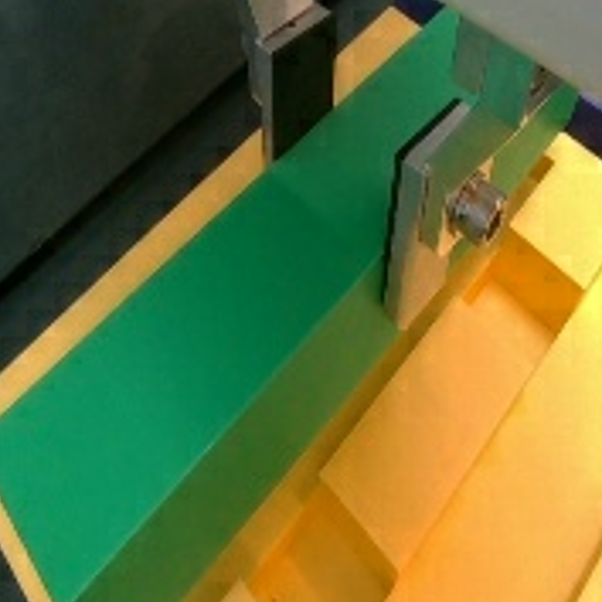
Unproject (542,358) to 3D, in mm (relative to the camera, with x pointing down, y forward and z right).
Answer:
(17, 203, 94)

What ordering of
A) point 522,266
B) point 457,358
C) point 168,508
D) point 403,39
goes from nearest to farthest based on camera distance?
point 168,508, point 457,358, point 522,266, point 403,39

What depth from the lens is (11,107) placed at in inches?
10.34

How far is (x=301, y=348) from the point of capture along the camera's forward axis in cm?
11.6

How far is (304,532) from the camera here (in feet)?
0.590

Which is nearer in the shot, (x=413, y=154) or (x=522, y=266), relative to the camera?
(x=413, y=154)

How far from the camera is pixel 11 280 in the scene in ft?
0.894

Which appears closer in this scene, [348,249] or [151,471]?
[151,471]

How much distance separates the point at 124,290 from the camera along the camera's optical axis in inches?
7.79

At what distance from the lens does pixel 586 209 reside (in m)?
0.203

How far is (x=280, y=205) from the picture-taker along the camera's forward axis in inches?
5.30

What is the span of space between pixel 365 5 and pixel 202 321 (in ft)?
0.925

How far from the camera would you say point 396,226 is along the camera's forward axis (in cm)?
11.8

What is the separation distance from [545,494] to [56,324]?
0.174m

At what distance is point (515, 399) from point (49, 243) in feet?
0.766

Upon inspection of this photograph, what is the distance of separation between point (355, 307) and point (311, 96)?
0.046 metres

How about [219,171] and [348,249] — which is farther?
[219,171]

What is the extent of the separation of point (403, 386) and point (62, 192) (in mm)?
195

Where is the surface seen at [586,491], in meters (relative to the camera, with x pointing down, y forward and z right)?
(0.046, 0.167, 0.093)

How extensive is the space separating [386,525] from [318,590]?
33 mm

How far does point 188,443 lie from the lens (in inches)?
4.13

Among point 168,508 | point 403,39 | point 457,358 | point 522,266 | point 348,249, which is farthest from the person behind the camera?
point 403,39

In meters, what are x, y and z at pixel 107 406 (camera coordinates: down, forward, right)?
(0.016, 0.108, -0.039)
